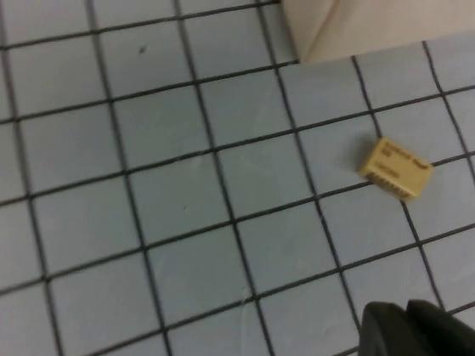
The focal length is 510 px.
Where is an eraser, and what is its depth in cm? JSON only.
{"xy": [395, 166], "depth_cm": 31.1}
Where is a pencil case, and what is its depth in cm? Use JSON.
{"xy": [374, 25], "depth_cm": 29.3}
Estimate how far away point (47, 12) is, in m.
0.311
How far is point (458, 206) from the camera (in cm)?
32.2
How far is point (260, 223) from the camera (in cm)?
29.7
